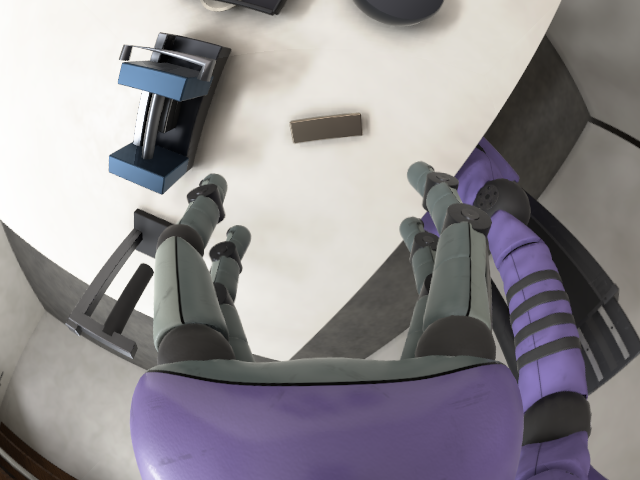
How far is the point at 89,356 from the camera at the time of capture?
2.538m

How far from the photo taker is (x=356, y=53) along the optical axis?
0.231 metres

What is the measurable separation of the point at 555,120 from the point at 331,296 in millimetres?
1593

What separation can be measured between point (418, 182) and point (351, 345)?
221.9cm

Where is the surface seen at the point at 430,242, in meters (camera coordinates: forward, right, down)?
(0.122, 0.059, 0.001)

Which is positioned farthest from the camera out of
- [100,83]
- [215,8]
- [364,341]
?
[364,341]

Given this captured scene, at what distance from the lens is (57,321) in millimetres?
2452

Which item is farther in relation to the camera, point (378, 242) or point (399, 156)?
point (378, 242)

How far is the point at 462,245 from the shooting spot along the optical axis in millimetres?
62

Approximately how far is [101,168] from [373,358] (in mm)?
2448

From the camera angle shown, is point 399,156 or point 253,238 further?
point 253,238

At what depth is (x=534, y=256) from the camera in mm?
244

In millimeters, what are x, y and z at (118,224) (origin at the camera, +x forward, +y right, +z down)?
(378, -411, -32)

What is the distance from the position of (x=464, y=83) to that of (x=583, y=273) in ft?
1.371

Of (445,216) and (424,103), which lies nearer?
(445,216)

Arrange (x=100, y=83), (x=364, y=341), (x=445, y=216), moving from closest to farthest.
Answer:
(x=445, y=216) < (x=100, y=83) < (x=364, y=341)

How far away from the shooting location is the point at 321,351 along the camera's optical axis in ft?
7.057

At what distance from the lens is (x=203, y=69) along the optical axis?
16.7 cm

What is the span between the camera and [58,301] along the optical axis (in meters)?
2.032

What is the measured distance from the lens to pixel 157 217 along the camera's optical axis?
36.8cm

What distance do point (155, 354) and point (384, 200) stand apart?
3.564m

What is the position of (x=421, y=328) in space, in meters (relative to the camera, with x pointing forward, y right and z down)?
(0.083, 0.039, 0.034)
